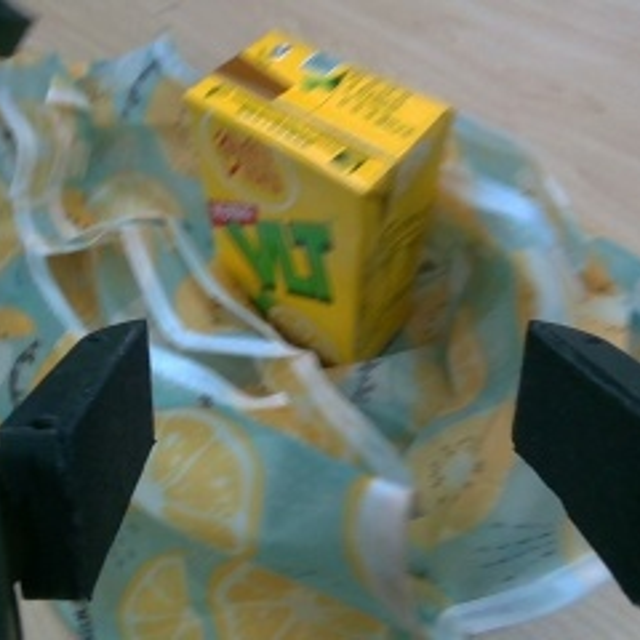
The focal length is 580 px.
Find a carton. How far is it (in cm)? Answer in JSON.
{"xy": [321, 188], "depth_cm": 14.8}
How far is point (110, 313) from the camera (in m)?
0.23
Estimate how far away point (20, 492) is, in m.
0.07
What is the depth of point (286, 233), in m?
0.17
